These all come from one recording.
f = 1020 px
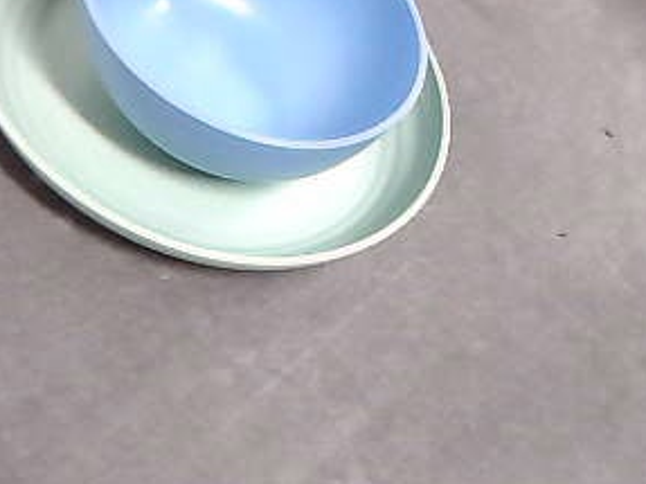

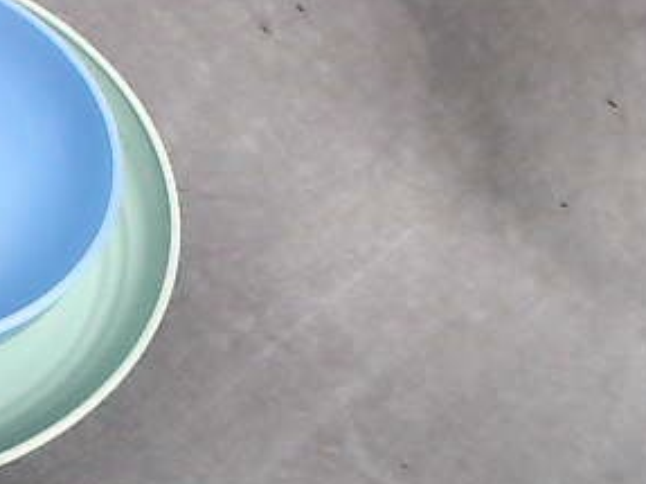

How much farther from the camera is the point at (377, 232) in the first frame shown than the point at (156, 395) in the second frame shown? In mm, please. 58 mm
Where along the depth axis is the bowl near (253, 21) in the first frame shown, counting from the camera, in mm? ~454 mm
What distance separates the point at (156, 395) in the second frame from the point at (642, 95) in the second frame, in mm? ~313 mm
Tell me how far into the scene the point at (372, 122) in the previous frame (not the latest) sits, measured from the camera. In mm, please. ~398 mm
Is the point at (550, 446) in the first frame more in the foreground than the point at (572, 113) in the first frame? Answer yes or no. Yes
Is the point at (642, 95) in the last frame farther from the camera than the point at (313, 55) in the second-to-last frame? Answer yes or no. Yes
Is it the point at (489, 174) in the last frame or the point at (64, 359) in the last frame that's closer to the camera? The point at (64, 359) in the last frame
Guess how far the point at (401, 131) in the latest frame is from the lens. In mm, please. ~449 mm
